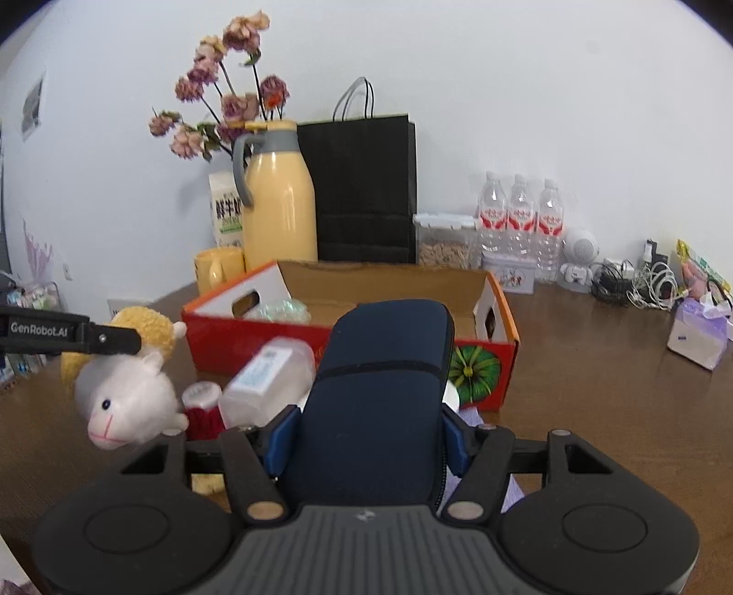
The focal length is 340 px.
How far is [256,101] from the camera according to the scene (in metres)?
0.536

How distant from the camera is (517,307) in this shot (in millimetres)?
538

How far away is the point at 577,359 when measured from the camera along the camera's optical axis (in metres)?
0.371

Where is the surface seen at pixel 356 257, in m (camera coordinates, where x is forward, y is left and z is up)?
(0.690, 0.021, 0.150)

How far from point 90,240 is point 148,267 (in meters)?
0.442

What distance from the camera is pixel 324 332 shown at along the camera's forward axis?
0.290 metres

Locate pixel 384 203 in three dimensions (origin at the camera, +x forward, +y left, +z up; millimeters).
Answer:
(632, -34, 247)

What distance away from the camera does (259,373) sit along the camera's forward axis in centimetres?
23.1

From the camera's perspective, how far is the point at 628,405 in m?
0.276

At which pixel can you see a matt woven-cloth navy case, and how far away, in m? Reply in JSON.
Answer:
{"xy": [380, 393], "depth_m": 0.129}

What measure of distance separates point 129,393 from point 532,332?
469mm

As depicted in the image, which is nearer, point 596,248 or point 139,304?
point 596,248

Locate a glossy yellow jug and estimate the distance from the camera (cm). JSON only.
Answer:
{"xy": [280, 215], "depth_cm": 55.2}

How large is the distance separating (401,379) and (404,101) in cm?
73.1

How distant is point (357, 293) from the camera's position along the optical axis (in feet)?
1.705

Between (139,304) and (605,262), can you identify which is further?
(139,304)

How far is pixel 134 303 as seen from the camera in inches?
43.52

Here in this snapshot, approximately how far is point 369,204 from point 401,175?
0.087 m

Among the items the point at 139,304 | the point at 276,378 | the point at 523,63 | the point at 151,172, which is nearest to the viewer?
the point at 276,378

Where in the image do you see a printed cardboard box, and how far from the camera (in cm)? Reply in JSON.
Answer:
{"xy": [485, 366], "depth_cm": 27.1}
